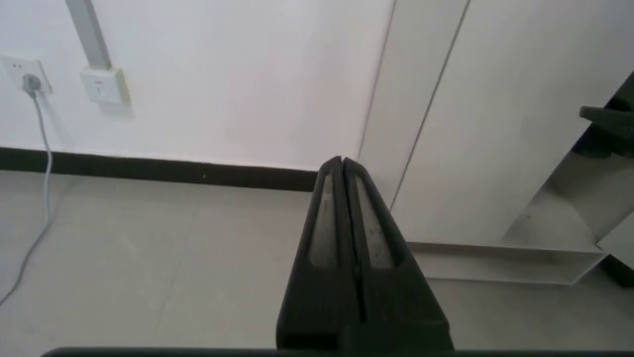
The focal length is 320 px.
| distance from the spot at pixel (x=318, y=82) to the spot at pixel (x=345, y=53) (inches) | 3.3 |
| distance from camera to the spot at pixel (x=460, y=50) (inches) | 15.7 |
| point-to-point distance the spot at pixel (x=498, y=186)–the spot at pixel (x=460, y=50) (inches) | 11.0 |
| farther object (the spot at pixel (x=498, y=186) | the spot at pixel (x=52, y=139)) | spot at pixel (x=52, y=139) |
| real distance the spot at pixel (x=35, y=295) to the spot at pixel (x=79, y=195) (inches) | 9.7 |
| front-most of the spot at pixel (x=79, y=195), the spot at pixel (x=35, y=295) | spot at pixel (x=35, y=295) |
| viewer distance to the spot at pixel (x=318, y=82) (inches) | 27.8 |
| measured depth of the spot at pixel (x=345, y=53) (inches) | 26.4 |
